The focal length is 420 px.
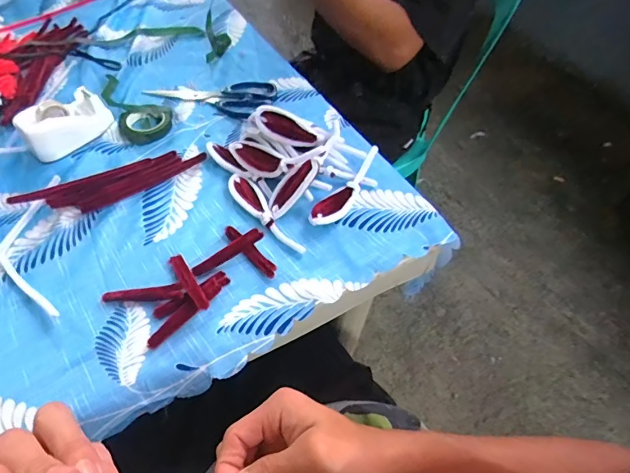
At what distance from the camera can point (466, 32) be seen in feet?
2.64

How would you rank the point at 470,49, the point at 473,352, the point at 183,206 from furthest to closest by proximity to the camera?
1. the point at 473,352
2. the point at 470,49
3. the point at 183,206

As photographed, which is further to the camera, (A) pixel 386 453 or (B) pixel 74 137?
(B) pixel 74 137

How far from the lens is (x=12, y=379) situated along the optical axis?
31.2cm

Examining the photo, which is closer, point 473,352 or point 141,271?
point 141,271

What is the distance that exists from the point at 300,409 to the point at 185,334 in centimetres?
12.1

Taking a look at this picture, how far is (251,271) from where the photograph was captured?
0.39m

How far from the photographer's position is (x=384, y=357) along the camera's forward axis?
1.07 metres

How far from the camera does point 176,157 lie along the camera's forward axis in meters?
0.48

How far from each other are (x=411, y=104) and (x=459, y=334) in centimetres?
61.1

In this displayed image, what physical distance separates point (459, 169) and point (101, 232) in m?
1.35

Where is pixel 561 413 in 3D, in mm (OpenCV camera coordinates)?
(585, 424, 1034)

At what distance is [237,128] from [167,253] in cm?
20.1

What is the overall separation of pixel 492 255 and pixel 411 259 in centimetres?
95.5

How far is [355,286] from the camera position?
1.283 feet

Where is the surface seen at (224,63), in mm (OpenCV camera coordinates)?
(-135, -253, 615)

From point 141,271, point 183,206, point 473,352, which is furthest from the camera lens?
point 473,352

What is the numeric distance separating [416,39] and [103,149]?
18.34 inches

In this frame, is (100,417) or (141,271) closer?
(100,417)

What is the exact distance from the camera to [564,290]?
47.64 inches

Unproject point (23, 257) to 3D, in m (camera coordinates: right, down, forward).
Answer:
(-0.288, 0.020, 0.387)

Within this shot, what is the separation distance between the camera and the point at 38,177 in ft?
1.50

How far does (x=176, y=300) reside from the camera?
35.7cm
